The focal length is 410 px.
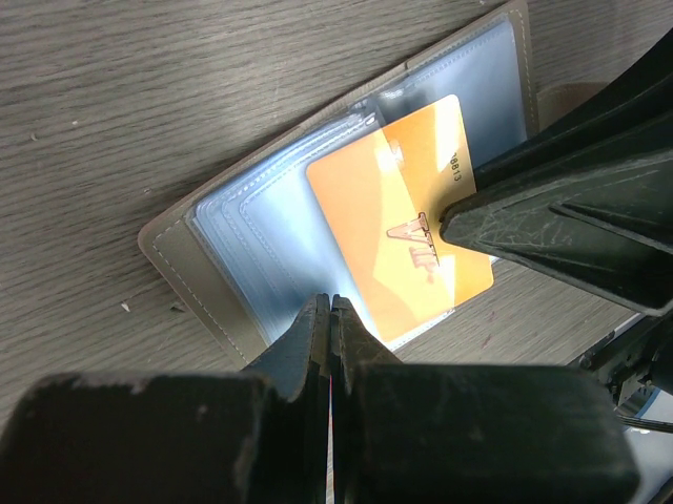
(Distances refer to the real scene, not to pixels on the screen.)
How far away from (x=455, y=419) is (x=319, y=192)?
0.353 ft

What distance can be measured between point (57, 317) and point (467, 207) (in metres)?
0.130

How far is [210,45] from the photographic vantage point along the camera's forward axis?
111 millimetres

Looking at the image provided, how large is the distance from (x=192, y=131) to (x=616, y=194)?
0.129 m

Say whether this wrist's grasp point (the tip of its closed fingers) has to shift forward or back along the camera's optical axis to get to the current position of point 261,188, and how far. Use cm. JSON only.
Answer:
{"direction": "back", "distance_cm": 2.4}

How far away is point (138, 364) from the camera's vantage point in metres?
0.132

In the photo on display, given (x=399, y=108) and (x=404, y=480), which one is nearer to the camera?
(x=404, y=480)

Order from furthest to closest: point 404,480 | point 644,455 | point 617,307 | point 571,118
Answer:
point 644,455
point 617,307
point 571,118
point 404,480

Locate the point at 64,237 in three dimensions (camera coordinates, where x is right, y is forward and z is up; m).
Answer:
(-0.073, 0.109, 0.004)

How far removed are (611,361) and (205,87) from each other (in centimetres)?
33.1

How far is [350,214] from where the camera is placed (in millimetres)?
140

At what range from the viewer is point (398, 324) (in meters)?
0.165

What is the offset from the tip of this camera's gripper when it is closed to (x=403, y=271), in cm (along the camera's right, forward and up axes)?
(2.8, 0.6, 1.2)

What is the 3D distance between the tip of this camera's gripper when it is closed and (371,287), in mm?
18

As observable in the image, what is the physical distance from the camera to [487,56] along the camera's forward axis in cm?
15.7

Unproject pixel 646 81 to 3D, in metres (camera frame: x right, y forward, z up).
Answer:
(0.098, 0.130, 0.055)

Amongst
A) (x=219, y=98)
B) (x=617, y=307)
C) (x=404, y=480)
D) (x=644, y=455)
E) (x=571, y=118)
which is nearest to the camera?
(x=404, y=480)

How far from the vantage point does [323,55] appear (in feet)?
0.416

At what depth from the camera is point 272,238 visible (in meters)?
0.133

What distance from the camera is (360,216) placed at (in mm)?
141

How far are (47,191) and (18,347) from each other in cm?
4.5

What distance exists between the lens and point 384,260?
151mm

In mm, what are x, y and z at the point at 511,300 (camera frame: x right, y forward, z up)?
(95, 226, -26)

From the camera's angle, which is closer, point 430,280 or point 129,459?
point 129,459

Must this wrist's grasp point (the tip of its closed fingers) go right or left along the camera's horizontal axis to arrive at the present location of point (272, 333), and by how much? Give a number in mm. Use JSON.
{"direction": "left", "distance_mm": 19}

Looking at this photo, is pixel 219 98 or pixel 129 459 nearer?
pixel 129 459

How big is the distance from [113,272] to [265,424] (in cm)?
10.2
